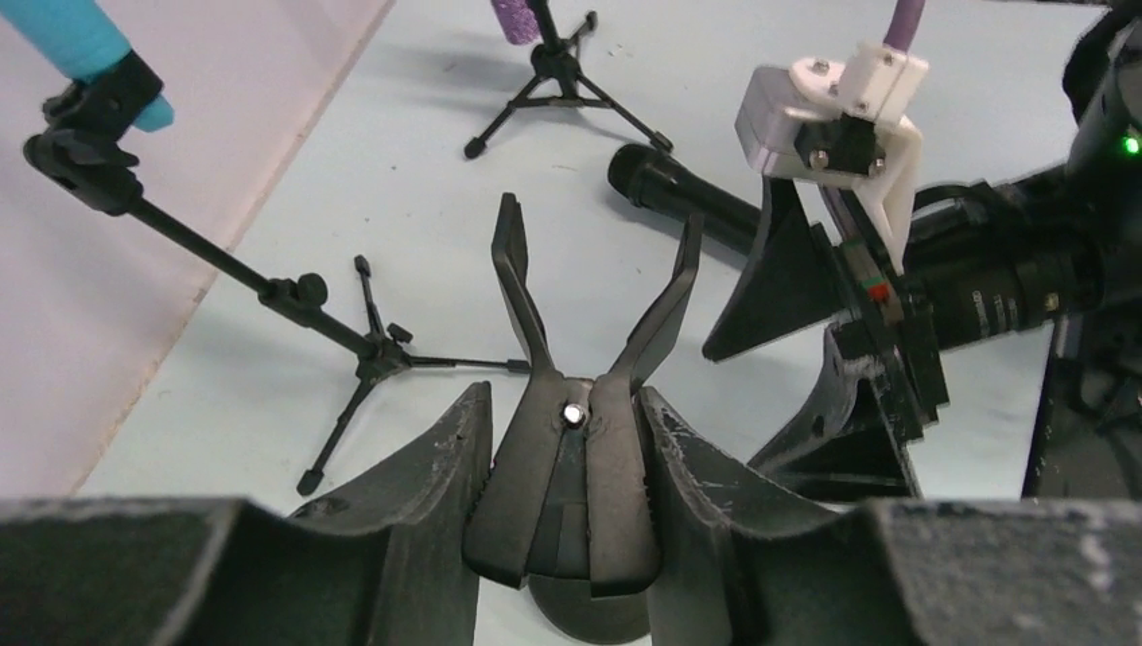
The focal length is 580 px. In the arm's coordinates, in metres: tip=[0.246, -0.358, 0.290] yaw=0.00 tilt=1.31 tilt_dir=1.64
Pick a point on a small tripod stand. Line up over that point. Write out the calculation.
Small tripod stand: at (556, 67)
Going straight down, the gripper lands at: (568, 397)
Offset right in the picture ≈ -0.069 m
Offset up in the picture ≈ 0.370 m
Picture right, in the arm's axes = (cos(yaw), sin(yaw)) = (cos(0.00), sin(0.00)) = (1.000, 0.000)
Picture up, in the arm's axes = (-sin(yaw), cos(yaw)) = (0.000, 1.000)
Move = offset right × picture right + offset up × picture up = -0.069 × (1.000, 0.000) + 0.370 × (0.000, 1.000) = (-0.069, 0.370) m
New position = tip + move = (0.246, -0.358) + (-0.069, 0.370) = (0.177, 0.012) m
Length of the move = √((-0.069)² + 0.370²) = 0.376 m
Lined up to begin with (within 0.02 m)? 0.376 ≥ 0.02, so no
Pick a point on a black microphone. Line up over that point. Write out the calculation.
Black microphone: at (664, 189)
Going straight down, the gripper lands at: (568, 397)
Offset right in the picture ≈ 0.013 m
Offset up in the picture ≈ 0.241 m
Picture right, in the arm's axes = (cos(yaw), sin(yaw)) = (cos(0.00), sin(0.00)) = (1.000, 0.000)
Picture up, in the arm's axes = (-sin(yaw), cos(yaw)) = (0.000, 1.000)
Move = offset right × picture right + offset up × picture up = 0.013 × (1.000, 0.000) + 0.241 × (0.000, 1.000) = (0.013, 0.241) m
New position = tip + move = (0.246, -0.358) + (0.013, 0.241) = (0.259, -0.117) m
Length of the move = √(0.013² + 0.241²) = 0.241 m
Lined up to begin with (within 0.02 m)? 0.241 ≥ 0.02, so no
